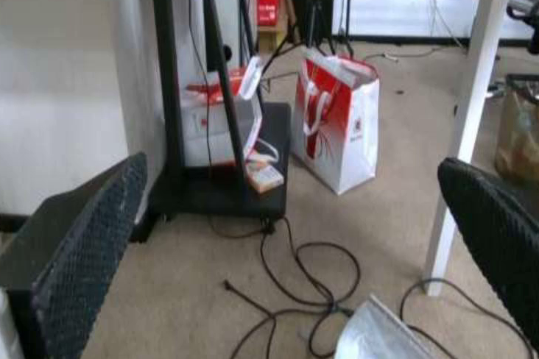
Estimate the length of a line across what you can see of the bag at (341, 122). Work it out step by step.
Actual size ≈ 30.8 cm
Edge pixels: (292, 120), (378, 124)
Size in pixels = √((378 - 292)² + (124 - 120)²) = 86 px
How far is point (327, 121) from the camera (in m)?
1.18
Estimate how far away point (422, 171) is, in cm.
132.3
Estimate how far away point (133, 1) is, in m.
0.93
